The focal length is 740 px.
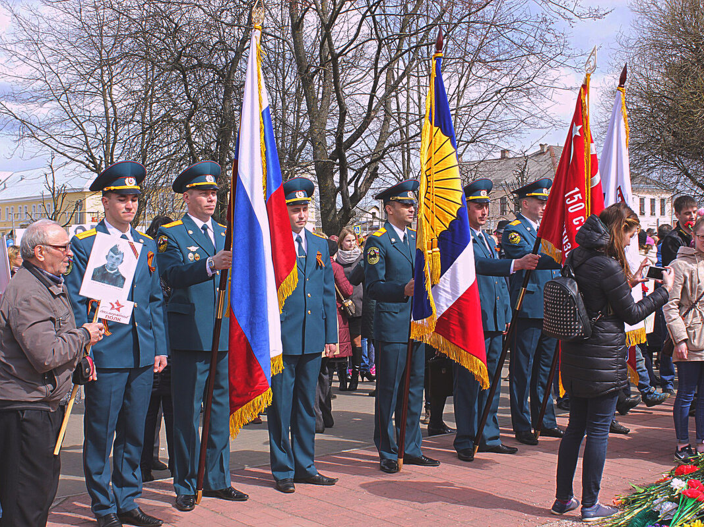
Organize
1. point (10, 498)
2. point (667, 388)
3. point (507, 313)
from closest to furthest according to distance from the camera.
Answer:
point (10, 498) < point (507, 313) < point (667, 388)

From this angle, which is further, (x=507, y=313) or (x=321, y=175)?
(x=321, y=175)

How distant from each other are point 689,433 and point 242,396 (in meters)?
4.75

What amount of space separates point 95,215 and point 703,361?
74.7 ft

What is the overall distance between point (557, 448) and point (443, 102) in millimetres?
3191

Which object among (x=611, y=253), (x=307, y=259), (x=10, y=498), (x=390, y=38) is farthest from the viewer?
(x=390, y=38)

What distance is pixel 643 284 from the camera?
8.24m

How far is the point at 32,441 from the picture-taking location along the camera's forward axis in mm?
3634

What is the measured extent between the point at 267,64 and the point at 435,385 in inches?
307

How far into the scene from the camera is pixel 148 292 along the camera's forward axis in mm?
4827

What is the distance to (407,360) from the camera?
5826 millimetres

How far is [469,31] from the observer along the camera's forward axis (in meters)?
12.3

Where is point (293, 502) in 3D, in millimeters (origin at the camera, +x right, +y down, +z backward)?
(-396, 1629, -5062)

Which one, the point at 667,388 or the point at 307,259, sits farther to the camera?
the point at 667,388

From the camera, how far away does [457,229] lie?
5867mm

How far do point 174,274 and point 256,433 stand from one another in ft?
9.79

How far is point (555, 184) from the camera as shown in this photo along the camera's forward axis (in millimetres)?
6218

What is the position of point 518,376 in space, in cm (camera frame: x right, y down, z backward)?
(153, 104, -686)

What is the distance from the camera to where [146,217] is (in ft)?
46.5

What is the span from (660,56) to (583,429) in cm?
1916

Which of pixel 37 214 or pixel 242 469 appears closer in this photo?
pixel 242 469

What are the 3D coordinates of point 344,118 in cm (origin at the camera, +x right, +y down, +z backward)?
(-12, -242, -1242)

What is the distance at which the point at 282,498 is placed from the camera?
5.16 m
